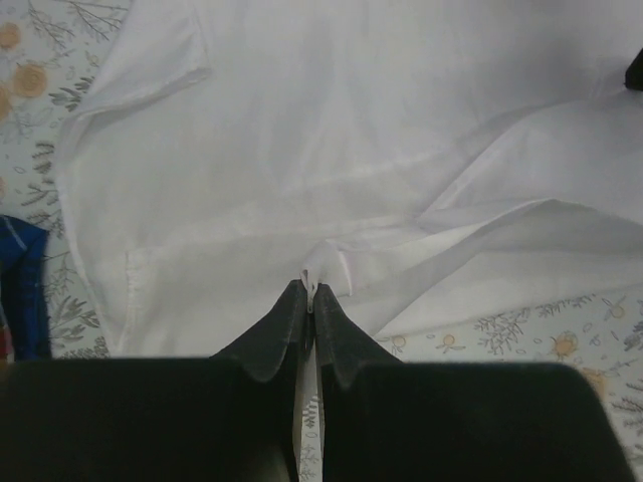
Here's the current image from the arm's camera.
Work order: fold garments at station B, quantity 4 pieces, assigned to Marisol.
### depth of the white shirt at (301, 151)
308 mm

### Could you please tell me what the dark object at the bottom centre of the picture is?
A robot's or hand-held gripper

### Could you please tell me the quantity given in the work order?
The quantity given in the work order is 4 pieces.

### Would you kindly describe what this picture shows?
A dark gripper is pinching a piece of white cloth that is spread over a surface with a floral pattern, with a dark blue item at the left edge.

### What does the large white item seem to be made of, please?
It seems to be made of thin, soft fabric.

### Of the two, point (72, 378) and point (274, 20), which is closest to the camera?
Point (72, 378)

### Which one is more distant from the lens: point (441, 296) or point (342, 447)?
Point (441, 296)

